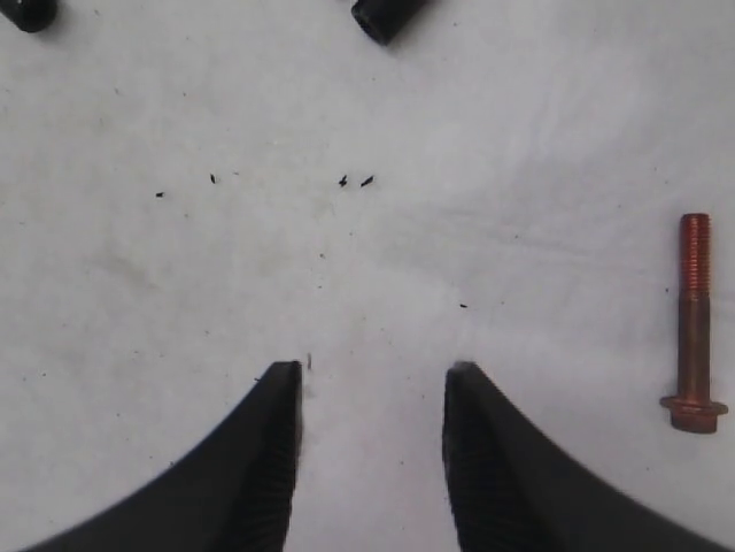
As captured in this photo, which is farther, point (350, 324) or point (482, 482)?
point (350, 324)

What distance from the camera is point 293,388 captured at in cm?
10.5

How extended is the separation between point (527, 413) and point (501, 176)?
0.088 metres

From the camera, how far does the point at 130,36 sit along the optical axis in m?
0.214

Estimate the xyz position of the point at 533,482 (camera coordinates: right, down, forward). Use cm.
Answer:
(2.1, 3.1, 7.6)

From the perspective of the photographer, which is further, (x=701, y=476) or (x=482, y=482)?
(x=701, y=476)

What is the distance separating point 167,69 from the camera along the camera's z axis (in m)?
0.214

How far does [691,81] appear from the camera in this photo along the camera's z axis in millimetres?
201

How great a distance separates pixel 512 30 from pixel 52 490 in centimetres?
24.9

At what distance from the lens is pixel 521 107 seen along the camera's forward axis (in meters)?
0.206

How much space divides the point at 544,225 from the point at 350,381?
0.304 feet

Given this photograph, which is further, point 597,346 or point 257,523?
point 597,346

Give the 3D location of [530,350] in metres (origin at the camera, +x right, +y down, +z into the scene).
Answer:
(0.058, 0.037, 0.208)

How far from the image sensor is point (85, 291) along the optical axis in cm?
21.9

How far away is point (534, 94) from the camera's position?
0.205 metres

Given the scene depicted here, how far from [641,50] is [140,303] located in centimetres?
20.8

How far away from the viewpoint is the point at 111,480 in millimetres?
220

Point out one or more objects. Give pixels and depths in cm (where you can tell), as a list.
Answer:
- bolt (691, 323): 19.7 cm
- sleeve (385, 17)
